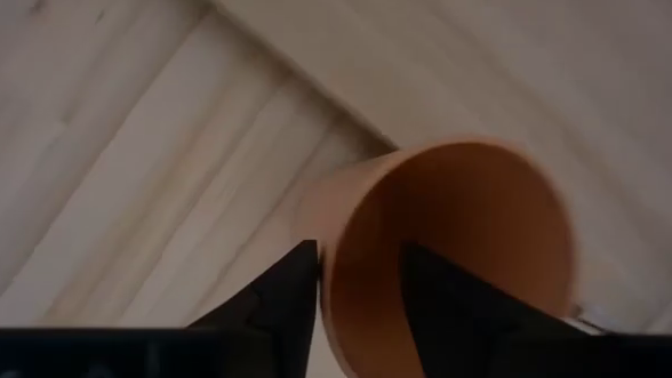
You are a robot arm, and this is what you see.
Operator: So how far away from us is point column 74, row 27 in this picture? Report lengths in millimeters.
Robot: around 193 mm
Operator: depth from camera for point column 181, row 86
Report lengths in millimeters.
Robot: around 205 mm
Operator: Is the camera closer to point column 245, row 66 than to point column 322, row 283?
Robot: no
